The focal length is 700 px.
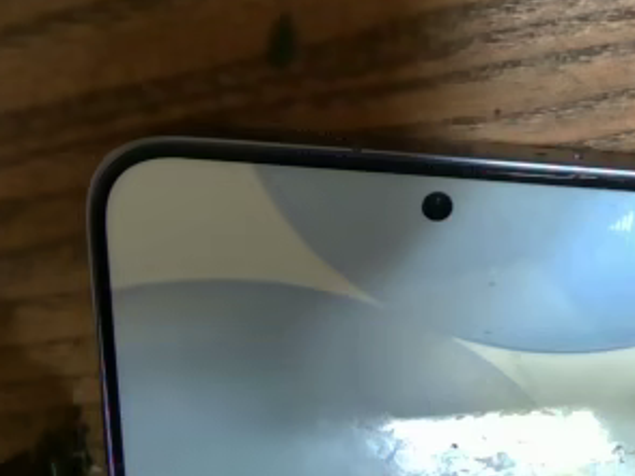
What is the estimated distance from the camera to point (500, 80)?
0.079m

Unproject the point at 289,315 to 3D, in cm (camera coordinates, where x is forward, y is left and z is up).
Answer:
(8.7, 0.3, -0.9)

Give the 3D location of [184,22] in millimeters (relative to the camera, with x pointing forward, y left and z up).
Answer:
(79, 14, 24)

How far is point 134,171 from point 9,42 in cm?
1.9

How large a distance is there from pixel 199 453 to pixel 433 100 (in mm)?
55

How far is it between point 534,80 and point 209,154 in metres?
0.038

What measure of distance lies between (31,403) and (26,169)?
1.29 inches

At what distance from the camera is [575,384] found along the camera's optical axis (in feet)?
0.287

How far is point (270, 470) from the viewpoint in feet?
0.315

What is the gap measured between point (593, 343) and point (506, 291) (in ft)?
0.045

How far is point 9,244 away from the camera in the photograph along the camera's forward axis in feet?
0.296

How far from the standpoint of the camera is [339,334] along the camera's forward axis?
87 mm

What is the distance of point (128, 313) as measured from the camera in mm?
89

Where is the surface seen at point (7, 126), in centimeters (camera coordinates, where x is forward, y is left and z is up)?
(8.5, 3.5, 1.3)

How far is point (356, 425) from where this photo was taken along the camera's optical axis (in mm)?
92

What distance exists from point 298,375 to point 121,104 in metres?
0.039

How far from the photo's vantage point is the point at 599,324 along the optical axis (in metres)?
0.084

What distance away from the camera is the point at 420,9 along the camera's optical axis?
0.076m
